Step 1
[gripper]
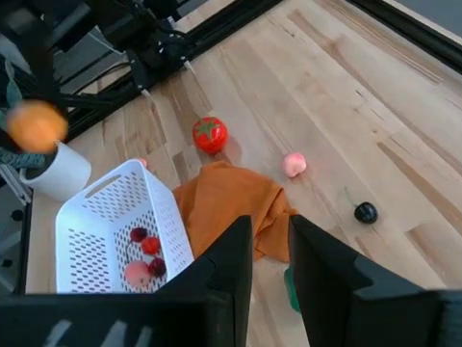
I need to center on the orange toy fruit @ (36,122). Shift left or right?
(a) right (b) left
b
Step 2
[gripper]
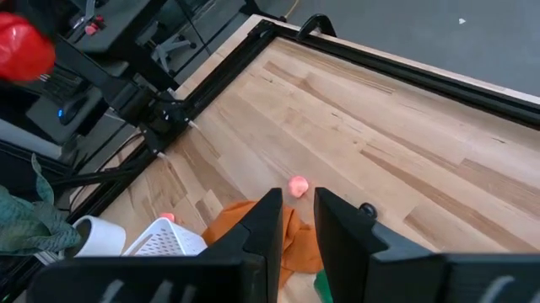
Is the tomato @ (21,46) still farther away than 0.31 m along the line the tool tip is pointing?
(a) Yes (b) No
b
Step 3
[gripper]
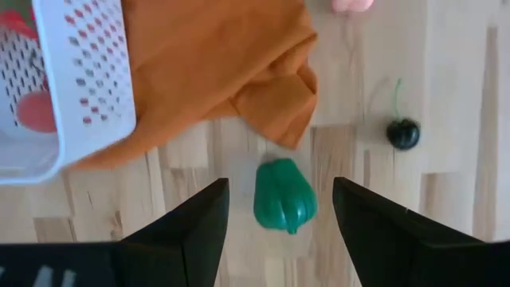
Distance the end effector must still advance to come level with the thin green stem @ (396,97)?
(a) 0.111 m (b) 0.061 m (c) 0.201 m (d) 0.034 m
a
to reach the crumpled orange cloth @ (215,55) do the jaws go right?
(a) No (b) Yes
a
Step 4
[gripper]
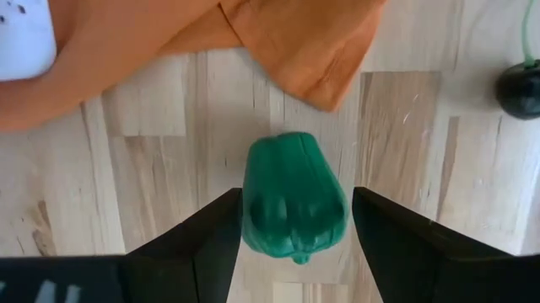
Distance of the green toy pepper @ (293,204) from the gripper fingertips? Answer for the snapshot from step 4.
0.008 m.
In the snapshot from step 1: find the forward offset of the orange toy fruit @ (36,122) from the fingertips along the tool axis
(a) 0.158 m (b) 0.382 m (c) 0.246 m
a
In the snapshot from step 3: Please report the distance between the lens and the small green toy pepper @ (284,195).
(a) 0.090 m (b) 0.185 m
b
